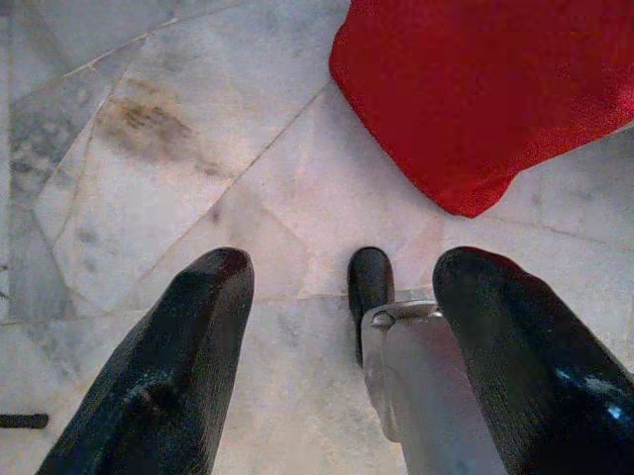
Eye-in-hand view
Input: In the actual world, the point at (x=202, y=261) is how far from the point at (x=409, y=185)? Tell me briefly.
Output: Roughly 57.3 cm.
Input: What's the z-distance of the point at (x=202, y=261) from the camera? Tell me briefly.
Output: Around 8.7 cm.
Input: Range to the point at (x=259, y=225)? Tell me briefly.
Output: Maybe 64.3 cm.
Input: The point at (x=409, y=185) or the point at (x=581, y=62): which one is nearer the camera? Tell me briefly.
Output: The point at (x=581, y=62) is closer.
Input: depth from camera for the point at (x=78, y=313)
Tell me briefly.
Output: It's about 65.7 cm away.
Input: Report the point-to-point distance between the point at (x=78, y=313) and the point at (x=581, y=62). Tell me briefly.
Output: Looks like 76.1 cm.
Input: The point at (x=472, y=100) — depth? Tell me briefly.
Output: Approximately 44.5 cm.
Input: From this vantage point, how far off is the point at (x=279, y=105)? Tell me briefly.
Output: 63.8 cm, roughly.
